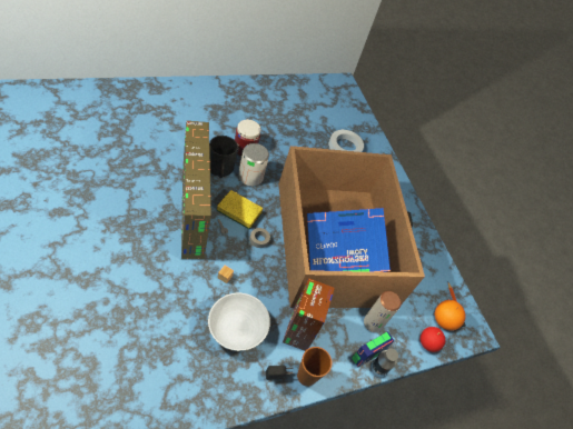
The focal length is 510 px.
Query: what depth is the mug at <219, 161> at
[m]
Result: ~1.45m
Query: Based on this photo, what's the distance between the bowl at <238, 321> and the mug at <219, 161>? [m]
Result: ~0.46m
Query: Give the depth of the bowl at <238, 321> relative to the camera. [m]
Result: ~1.25m
